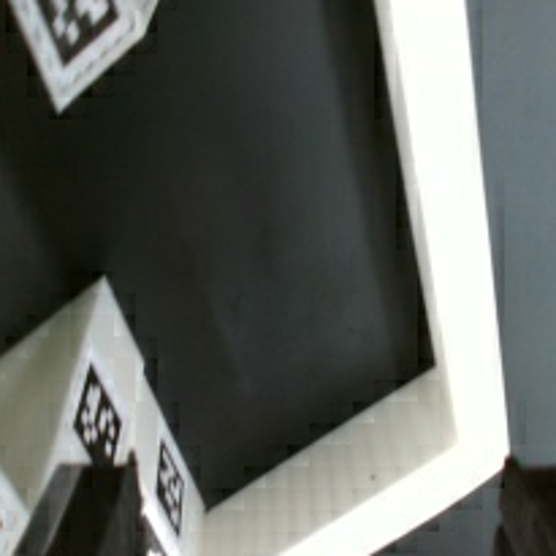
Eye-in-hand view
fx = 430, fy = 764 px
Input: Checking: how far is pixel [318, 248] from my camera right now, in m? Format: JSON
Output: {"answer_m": 0.186}
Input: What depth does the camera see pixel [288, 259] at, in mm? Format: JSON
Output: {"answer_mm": 187}
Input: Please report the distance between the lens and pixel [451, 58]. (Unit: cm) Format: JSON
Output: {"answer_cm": 13.2}
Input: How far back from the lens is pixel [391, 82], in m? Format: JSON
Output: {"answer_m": 0.160}
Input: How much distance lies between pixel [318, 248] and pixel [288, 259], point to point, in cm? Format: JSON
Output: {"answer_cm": 1.3}
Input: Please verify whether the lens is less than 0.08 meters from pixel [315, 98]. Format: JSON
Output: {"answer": false}
